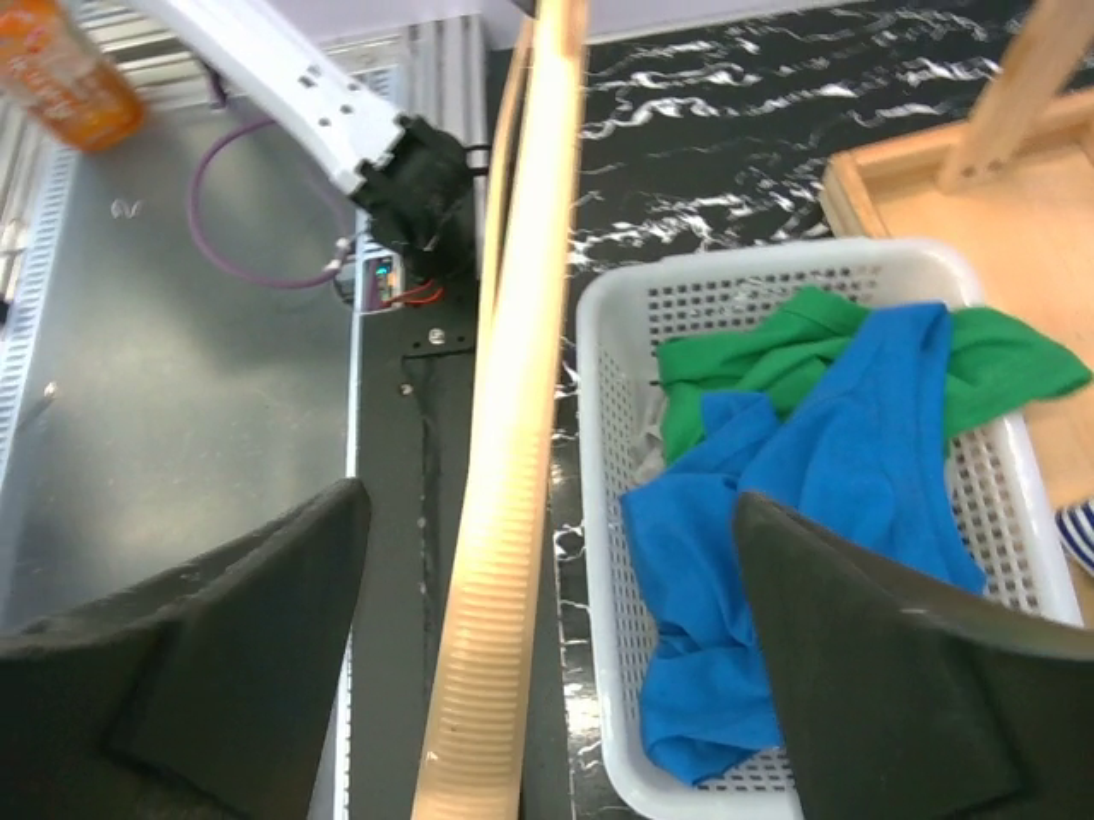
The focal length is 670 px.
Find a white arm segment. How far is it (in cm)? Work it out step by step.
Position in the image: (332, 115)
Edges: (246, 93), (300, 33)
Size in the image = √((300 − 246)² + (93 − 33)²) = 81 px
Physical size ≈ 5.5 cm
Depth = focal length × physical size ÷ size in the image = 670 × 5.5 ÷ 81 = 45.5 cm
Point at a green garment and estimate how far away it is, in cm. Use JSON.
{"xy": [1004, 366], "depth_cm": 39.8}
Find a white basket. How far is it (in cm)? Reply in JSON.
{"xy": [640, 306], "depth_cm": 48.7}
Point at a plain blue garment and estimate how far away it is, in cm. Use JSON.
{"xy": [857, 456], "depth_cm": 38.7}
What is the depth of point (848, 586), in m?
0.091
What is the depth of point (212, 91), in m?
0.729
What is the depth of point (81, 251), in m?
0.691
